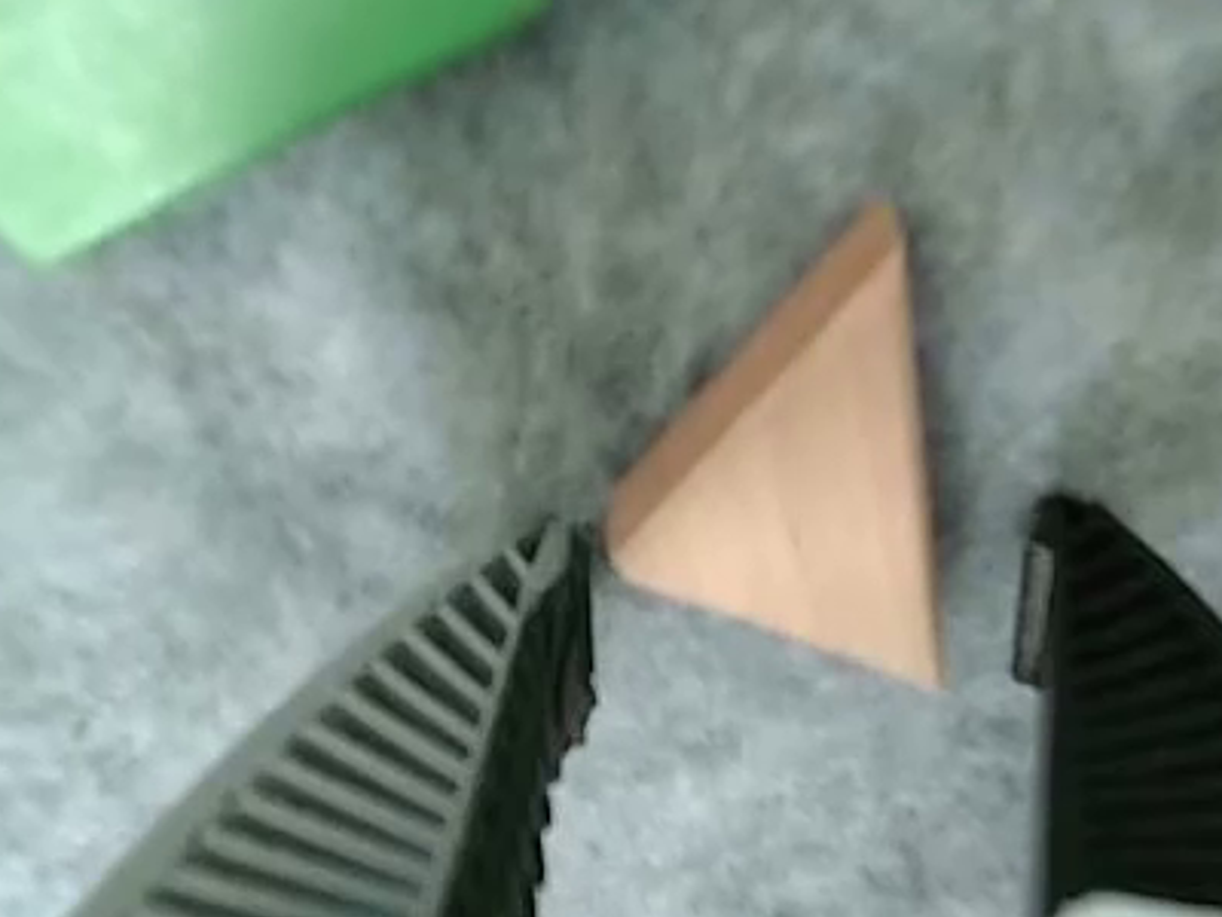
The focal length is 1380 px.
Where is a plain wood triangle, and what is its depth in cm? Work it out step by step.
Location: (798, 441)
Edge pixels: (637, 463), (924, 444)
Size in pixels = √((924 - 637)² + (463 - 444)²) = 288 px
Actual size ≈ 2.3 cm
Distance = focal length × actual size / size in pixels = 1380 × 2.3 / 288 = 11.0 cm
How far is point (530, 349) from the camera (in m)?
0.102
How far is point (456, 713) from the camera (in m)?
0.097
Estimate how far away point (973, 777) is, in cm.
14.3
